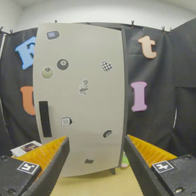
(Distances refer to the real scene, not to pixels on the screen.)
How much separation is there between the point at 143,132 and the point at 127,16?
4.662 ft

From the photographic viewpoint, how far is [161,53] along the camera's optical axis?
0.915 m

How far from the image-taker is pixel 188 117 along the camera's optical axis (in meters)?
0.768

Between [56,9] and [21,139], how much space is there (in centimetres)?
178.0

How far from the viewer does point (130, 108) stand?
3.209 ft

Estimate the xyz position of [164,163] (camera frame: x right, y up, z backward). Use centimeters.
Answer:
(5.8, -6.6, -7.3)

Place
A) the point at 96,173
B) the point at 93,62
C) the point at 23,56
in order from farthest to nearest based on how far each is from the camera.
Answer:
the point at 23,56
the point at 96,173
the point at 93,62

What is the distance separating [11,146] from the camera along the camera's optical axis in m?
0.878

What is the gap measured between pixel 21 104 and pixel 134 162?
111.6cm

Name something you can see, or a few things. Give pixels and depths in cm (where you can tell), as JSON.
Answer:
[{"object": "wooden floor", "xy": [95, 192]}, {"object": "dark vertical handle strip", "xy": [45, 118]}, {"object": "printed sheet", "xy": [25, 147], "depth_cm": 67.0}]

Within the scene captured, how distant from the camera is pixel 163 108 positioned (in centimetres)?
95.4

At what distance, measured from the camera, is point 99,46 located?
34.0 cm

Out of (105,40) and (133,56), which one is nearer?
(105,40)

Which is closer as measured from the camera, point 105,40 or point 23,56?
point 105,40

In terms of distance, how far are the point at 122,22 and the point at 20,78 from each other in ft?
4.037

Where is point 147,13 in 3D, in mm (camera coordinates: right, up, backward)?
(626, 1167, -940)

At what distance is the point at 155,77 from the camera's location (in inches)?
37.08

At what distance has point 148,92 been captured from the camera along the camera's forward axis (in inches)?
37.79
